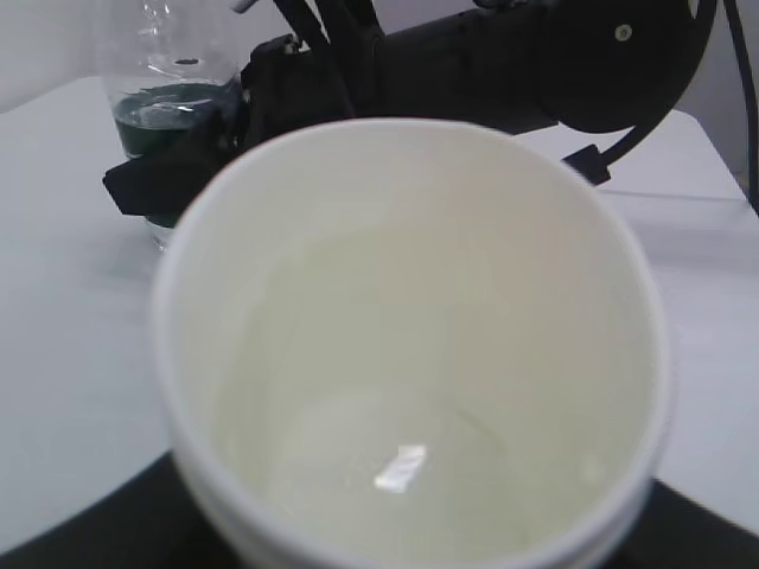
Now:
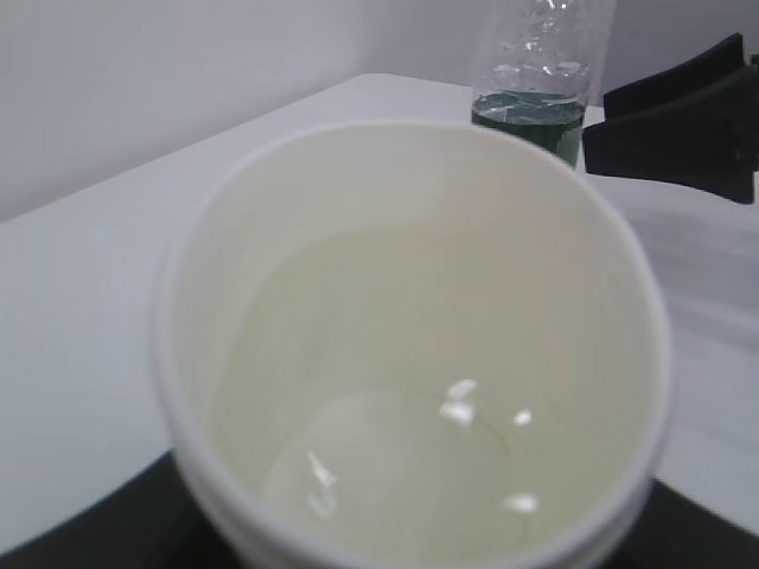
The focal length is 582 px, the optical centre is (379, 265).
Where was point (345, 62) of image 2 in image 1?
[48, 68]
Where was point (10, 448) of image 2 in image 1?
out of view
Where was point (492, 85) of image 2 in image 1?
[123, 91]
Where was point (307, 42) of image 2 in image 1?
out of view
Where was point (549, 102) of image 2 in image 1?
[188, 103]
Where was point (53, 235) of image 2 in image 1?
out of view
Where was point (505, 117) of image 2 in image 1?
[145, 125]
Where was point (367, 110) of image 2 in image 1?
[73, 122]
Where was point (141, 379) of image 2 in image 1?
out of view
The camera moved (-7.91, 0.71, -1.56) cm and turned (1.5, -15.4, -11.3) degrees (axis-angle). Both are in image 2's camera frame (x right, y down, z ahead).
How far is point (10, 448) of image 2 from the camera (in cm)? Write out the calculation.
Match in image 1: out of view, so can't triangulate
Depth by eye ≈ 22.1 cm
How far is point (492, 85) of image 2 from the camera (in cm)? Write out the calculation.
Match in image 1: (123, 91)
Lens distortion: small
Without the rotation = (123, 91) rotated by (-1.5, 15.4, 11.3) degrees = (328, 90)
Shift in x = 328 - 492 = -164 px
Pixels from centre = 328 - 379 = -51 px
Depth = (focal length × move right - pixels from centre × move ahead) / shift = (582 × (-7.91) - (-51) × (-1.56)) / (-164) = (-4603.62 - 79.56) / (-164) = -4683.18 / (-164) = 28.6 cm
